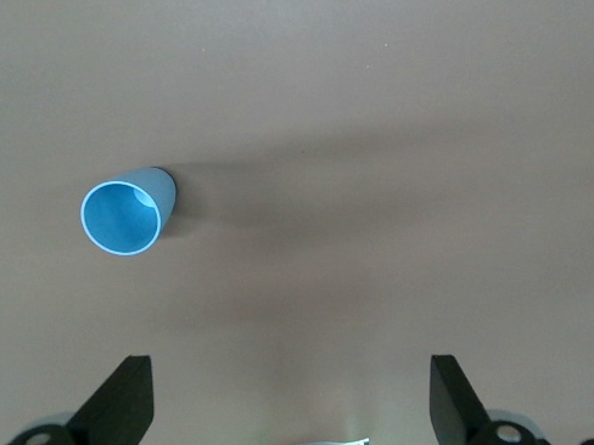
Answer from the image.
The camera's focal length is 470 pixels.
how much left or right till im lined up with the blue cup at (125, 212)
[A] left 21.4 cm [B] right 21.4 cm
A

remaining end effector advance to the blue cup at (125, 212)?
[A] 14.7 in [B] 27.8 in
A

